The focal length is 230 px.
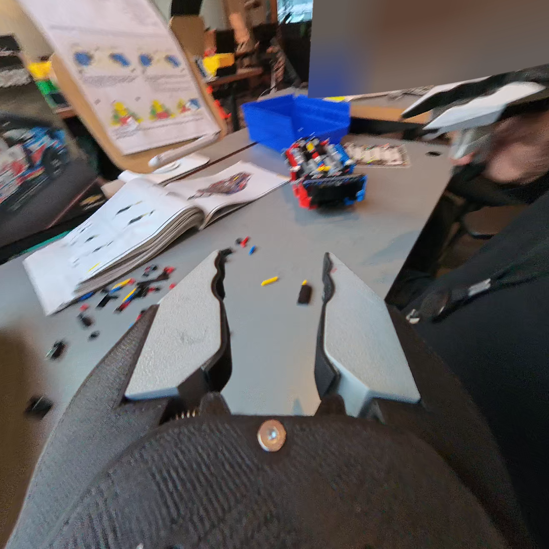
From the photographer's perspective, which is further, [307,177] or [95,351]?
[307,177]

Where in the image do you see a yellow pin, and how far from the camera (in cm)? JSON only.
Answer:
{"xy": [269, 281], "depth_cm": 33.7}

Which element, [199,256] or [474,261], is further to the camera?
[199,256]

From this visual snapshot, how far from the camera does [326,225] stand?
431 mm

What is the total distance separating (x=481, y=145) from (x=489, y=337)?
0.711 ft

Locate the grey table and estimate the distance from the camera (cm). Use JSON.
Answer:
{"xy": [297, 222], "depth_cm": 44.2}

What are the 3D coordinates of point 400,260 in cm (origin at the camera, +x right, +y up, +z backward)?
(19.3, 2.1, -35.3)

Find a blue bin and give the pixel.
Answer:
(297,119)

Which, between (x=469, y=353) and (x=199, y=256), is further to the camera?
(x=199, y=256)

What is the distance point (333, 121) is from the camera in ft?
2.375

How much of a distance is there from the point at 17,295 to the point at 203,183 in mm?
393

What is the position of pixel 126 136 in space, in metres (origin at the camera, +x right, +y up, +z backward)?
(-0.319, 0.298, -0.498)

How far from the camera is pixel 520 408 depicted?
0.493 feet

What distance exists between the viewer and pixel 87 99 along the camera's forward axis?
0.453 meters

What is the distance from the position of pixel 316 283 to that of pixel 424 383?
0.271m

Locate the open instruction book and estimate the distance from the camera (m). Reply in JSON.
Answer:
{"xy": [142, 226], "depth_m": 0.400}

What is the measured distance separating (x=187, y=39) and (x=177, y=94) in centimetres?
166.0

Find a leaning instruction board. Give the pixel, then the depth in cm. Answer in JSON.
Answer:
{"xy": [127, 74], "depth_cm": 50.4}

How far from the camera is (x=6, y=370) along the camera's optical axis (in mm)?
271

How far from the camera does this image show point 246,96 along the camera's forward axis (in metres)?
3.945

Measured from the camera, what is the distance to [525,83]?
222 mm

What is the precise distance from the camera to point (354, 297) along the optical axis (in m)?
0.095
